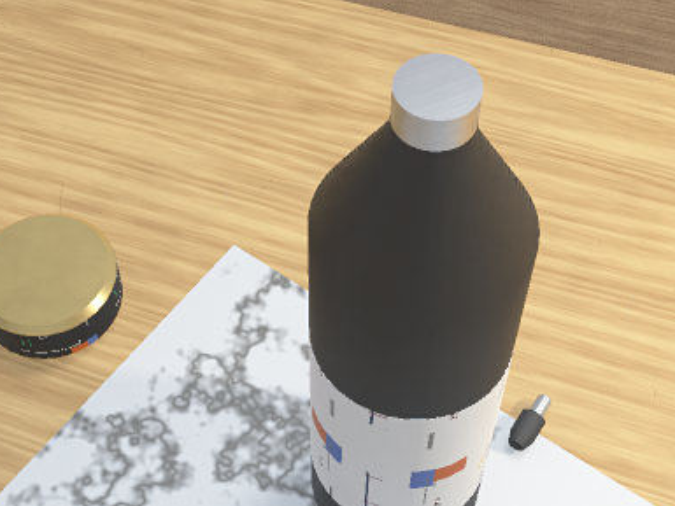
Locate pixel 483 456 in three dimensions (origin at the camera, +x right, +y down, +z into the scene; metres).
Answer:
(0.067, 0.095, 0.600)

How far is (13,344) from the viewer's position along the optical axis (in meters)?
0.70

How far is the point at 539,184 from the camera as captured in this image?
31.23 inches

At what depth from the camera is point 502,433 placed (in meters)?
0.70

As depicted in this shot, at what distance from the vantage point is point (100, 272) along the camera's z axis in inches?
27.98

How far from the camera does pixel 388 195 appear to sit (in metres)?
0.45

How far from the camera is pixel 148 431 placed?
693 mm

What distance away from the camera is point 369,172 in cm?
45.1

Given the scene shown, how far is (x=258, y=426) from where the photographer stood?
2.283 ft

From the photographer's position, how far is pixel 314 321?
0.52 metres

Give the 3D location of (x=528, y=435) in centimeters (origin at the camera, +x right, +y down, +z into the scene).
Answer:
(10.0, 9.6, 68.2)

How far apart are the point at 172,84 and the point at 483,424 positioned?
379 millimetres

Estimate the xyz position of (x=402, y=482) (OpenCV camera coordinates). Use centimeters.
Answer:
(2.9, 10.4, 57.8)
